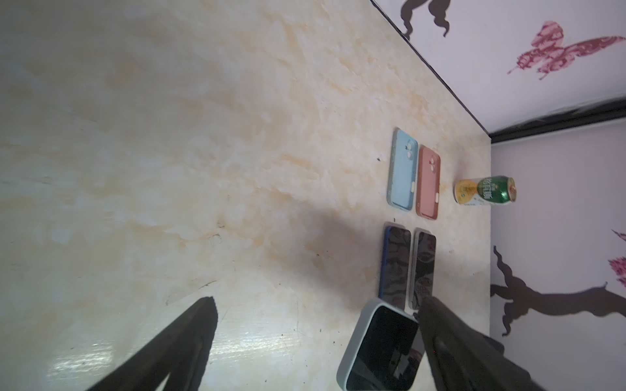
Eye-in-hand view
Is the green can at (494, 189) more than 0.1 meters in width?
No
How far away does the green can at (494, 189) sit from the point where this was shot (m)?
About 0.507 meters from the camera.
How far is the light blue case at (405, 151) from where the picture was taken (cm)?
Maybe 46.4 centimeters.
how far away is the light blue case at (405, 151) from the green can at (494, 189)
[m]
It comes to 0.240 meters.
